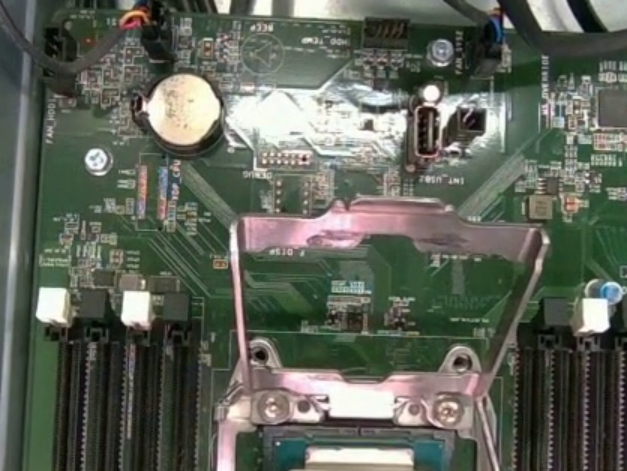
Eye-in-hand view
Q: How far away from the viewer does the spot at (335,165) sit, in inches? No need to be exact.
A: 7 in.
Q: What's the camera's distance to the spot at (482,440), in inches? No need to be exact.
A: 6 in.
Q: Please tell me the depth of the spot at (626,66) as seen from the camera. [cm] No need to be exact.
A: 17 cm.
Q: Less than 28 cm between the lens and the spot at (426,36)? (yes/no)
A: Yes.
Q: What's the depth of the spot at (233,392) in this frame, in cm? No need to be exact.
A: 16 cm.
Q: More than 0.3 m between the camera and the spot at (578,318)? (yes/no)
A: No.
